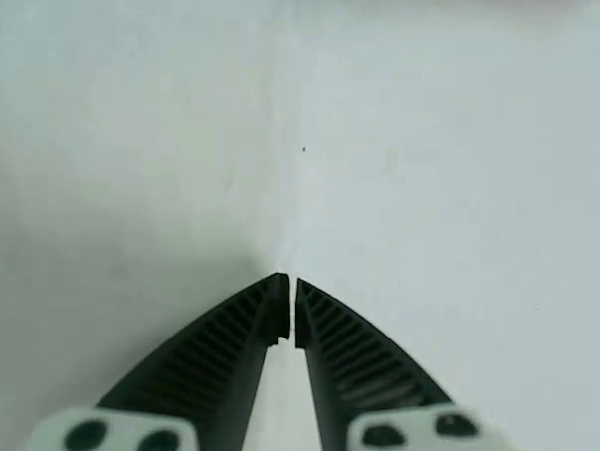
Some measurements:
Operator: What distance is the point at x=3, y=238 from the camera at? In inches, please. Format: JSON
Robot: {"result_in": 4.5}
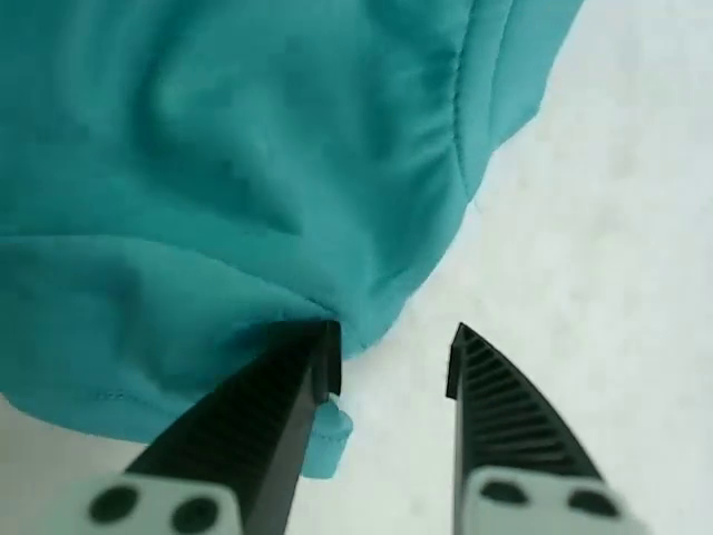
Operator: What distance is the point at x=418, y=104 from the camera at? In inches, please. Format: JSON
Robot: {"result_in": 4.9}
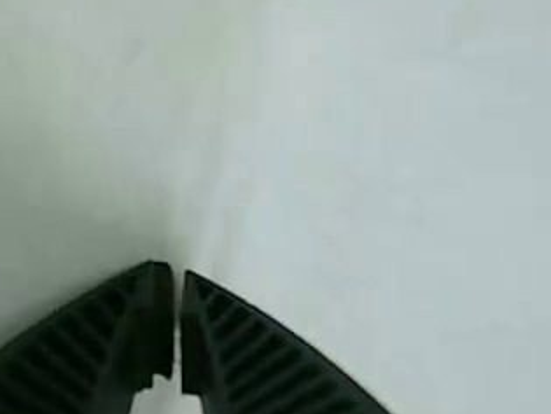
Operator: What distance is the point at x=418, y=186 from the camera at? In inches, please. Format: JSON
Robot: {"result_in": 5.5}
